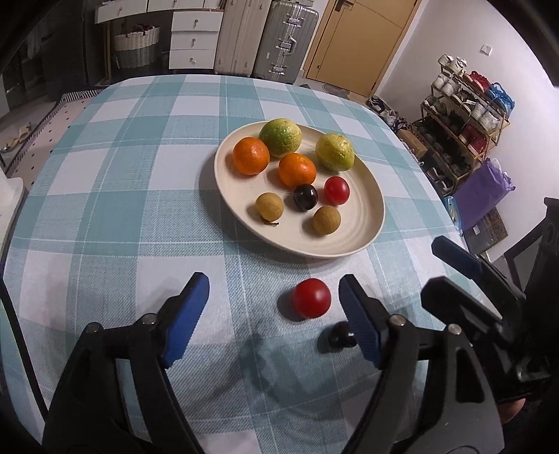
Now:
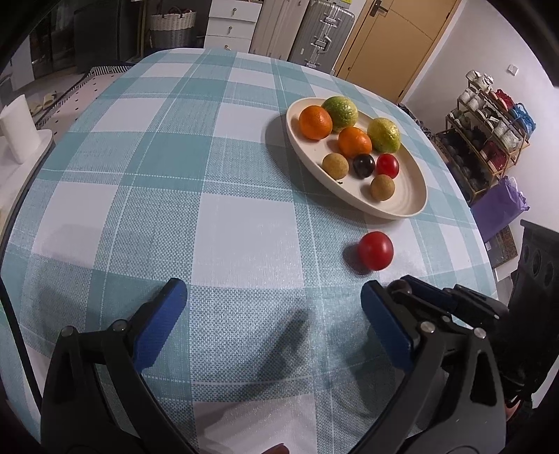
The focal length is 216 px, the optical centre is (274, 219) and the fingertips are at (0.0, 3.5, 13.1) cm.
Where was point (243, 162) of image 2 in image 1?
[175, 216]
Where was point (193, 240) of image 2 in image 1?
[134, 304]
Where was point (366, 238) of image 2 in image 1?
[298, 288]
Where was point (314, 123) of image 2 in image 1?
[246, 160]
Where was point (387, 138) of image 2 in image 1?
[337, 157]
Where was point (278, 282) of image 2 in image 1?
[208, 337]
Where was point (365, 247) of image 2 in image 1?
[296, 297]
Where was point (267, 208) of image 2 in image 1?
[197, 264]
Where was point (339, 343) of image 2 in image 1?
[278, 386]
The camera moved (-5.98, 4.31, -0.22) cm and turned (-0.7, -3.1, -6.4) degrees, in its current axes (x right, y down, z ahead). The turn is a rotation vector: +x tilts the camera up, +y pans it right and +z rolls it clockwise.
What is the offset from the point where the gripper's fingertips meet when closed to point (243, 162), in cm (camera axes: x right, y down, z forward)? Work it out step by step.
Match in image 1: (175, 216)
Lens distortion: too large to triangulate
Estimated depth ~ 21.9 cm
Right of the camera ~ -3.2 cm
Down from the camera ~ -6.0 cm
From the fingertips = (right, down, depth) - fingertips = (-3.2, -6.0, 21.9) - (0.0, 3.5, 13.1) = (-3.2, -9.5, 8.8) cm
Would the fingertips close on that exact spot? no
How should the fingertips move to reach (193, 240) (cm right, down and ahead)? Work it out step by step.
Match in image 1: (134, 304)
Lens distortion: too large to triangulate
Estimated depth ~ 16.0 cm
Right of the camera ~ -6.3 cm
Down from the camera ~ 1.7 cm
From the fingertips = (right, down, depth) - fingertips = (-6.3, 1.7, 16.0) - (0.0, 3.5, 13.1) = (-6.3, -1.8, 2.9) cm
Would the fingertips close on that exact spot? no
